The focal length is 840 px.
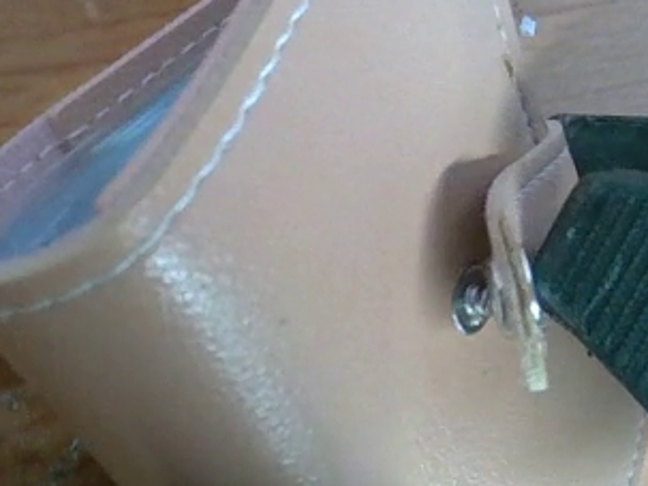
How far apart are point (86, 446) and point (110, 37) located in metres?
0.040

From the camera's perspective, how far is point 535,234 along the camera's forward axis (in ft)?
0.331

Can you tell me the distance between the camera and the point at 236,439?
0.237 ft

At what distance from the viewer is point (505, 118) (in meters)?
0.117

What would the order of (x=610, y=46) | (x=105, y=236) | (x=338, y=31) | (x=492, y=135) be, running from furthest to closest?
(x=610, y=46) > (x=492, y=135) > (x=338, y=31) > (x=105, y=236)

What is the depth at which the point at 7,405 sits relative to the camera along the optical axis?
0.075 metres

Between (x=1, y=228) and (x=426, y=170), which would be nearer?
(x=1, y=228)

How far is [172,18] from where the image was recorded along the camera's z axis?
86 millimetres

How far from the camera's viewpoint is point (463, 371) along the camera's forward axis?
0.105m

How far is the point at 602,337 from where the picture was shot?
0.097m

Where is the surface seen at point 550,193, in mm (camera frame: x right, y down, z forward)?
(29, -6, 108)

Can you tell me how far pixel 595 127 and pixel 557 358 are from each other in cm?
3.4

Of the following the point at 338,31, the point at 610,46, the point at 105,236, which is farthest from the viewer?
the point at 610,46

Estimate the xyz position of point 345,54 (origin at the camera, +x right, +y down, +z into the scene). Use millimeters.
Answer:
(2, -19, 84)

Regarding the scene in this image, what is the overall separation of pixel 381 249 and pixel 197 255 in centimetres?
2.9

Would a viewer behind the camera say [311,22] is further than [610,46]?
No

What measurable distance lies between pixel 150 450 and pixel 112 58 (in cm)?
3.7

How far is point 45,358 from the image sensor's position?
0.214 ft

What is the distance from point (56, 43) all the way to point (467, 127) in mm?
52

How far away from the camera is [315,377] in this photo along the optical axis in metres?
0.079

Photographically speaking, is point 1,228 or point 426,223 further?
point 426,223

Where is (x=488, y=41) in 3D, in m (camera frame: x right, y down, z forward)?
(0.021, -0.026, 0.111)

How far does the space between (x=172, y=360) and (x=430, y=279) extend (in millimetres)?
41
